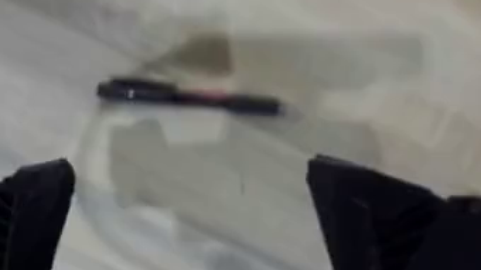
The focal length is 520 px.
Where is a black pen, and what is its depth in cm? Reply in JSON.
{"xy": [129, 89], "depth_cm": 35.7}
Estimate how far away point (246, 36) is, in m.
0.361
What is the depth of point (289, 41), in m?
0.362
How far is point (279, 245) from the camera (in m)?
0.387
